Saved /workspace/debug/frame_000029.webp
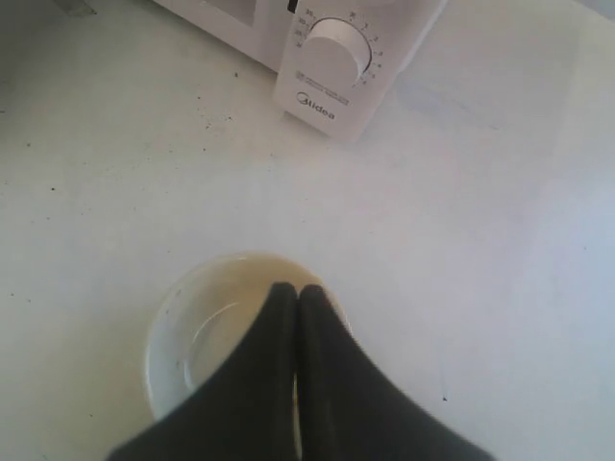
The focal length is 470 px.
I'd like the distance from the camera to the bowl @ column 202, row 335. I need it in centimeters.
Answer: 33.5 centimeters
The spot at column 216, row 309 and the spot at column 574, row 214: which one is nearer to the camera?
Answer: the spot at column 216, row 309
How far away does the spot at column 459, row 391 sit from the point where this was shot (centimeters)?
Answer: 34.8 centimeters
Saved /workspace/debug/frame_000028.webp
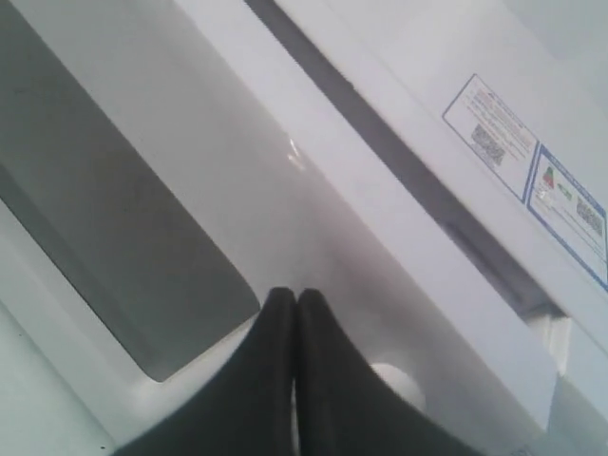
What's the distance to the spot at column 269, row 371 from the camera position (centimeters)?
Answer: 7.9 centimeters
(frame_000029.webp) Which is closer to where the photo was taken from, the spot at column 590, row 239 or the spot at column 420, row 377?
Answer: the spot at column 420, row 377
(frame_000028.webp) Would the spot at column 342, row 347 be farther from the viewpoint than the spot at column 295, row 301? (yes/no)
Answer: no
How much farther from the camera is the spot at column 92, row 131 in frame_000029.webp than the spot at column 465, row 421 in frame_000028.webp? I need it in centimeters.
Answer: 28.3 centimeters
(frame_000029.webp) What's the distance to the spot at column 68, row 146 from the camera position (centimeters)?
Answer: 38.7 centimeters
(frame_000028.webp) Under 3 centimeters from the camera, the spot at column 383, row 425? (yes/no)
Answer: no
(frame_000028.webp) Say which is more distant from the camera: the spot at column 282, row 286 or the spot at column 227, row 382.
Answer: the spot at column 282, row 286
